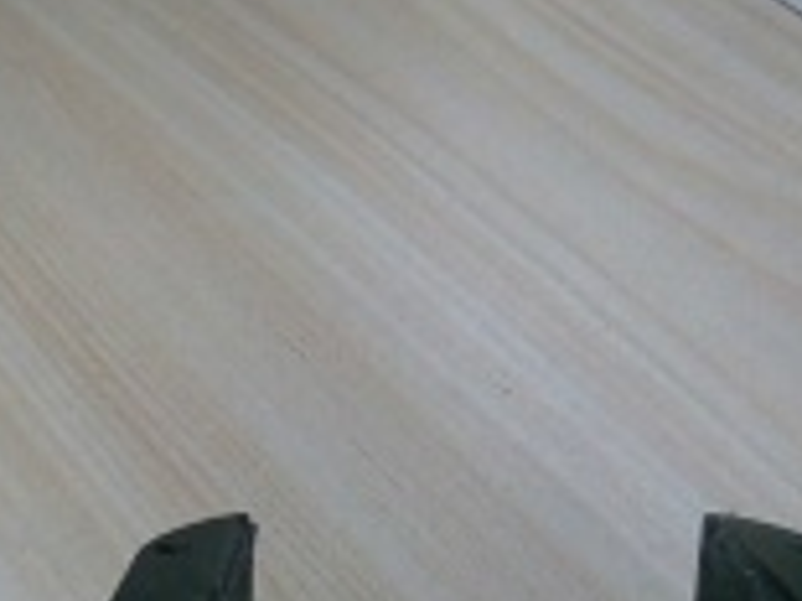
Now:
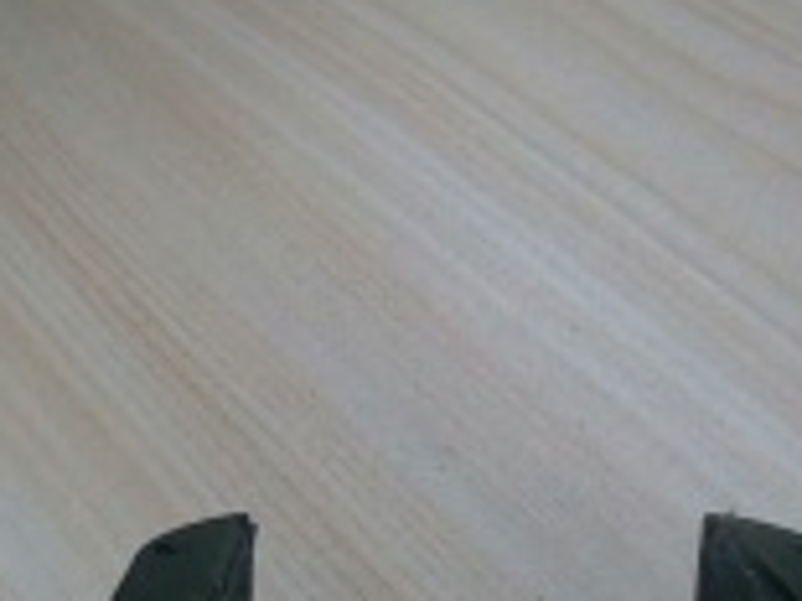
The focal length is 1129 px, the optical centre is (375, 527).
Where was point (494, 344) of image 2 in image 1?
[430, 406]
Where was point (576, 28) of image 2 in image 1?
[520, 95]
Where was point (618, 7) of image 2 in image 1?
[560, 75]
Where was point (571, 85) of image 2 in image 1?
[513, 152]
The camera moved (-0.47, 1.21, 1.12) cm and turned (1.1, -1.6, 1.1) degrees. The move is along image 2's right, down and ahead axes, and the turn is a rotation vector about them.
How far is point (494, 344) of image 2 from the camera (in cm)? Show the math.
In image 1: (430, 406)
Lens distortion: small
Corrected for the turn = (430, 406) rotated by (-1.1, 1.6, -1.1) degrees = (459, 426)
Shift in y = 426 - 344 = 82 px
Pixels from centre = 426 - 527 = -101 px
Depth = (focal length * move down - pixels from centre * move ahead) / shift = (1129 * 1.21 - (-101) * 1.12) / 82 = (1366.09 - (-113.12)) / 82 = 1479.21 / 82 = 18.0 cm
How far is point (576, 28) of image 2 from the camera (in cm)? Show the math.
In image 1: (520, 95)
Lens distortion: small
Corrected for the turn = (520, 95) rotated by (-1.1, 1.6, -1.1) degrees = (543, 115)
Shift in y = 115 - 28 = 87 px
Pixels from centre = 115 - 527 = -412 px
Depth = (focal length * move down - pixels from centre * move ahead) / shift = (1129 * 1.21 - (-412) * 1.12) / 87 = (1366.09 - (-461.44)) / 87 = 1827.53 / 87 = 21.0 cm
